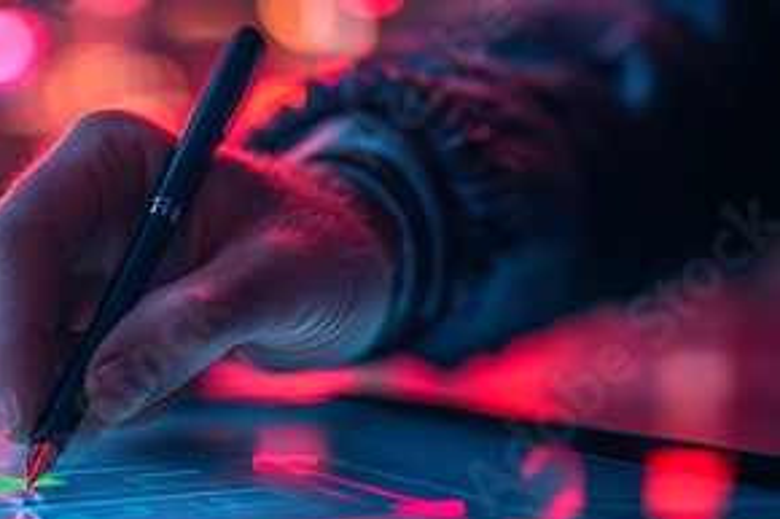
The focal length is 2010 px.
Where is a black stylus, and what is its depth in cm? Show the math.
Location: (149, 243)
Edge pixels: (25, 485), (256, 33)
Apparent size = sqrt((256 - 25)**2 + (485 - 33)**2) = 508 px
Real size ~ 13.5 cm
Depth = focal length * real size / apparent size = 2010 * 13.5 / 508 = 53.4 cm
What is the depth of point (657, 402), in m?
0.717
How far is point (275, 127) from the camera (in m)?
0.693
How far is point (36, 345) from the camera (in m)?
0.515
